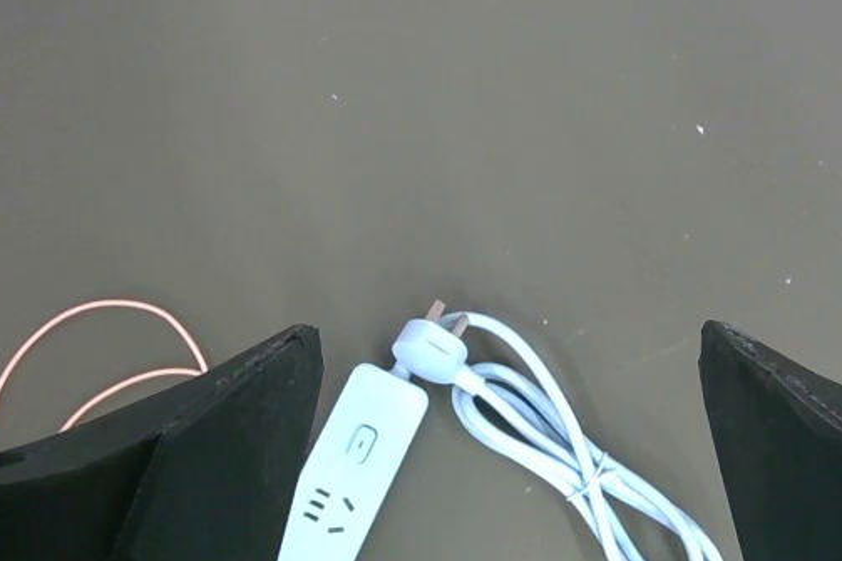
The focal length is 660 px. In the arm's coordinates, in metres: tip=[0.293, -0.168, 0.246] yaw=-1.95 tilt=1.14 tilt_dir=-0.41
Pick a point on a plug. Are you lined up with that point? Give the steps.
Plug: at (431, 354)
Where the gripper would land, going straight down: (494, 393)
Gap right in the picture ~ -0.032 m
Gap up in the picture ~ 0.018 m
Picture right, in the arm's axes = (cos(yaw), sin(yaw)) = (cos(-1.95), sin(-1.95)) = (-0.370, -0.929)
Picture up, in the arm's axes = (-sin(yaw), cos(yaw)) = (0.929, -0.370)
Move = gap right * picture right + gap up * picture up = -0.032 * (-0.370, -0.929) + 0.018 * (0.929, -0.370) = (0.029, 0.023) m
Goal = tip + move = (0.293, -0.168) + (0.029, 0.023) = (0.322, -0.145) m
Length of the move = sqrt(0.029**2 + 0.023**2) = 0.037 m
Lined up (within 0.02 m)? 0.037 >= 0.02, so no
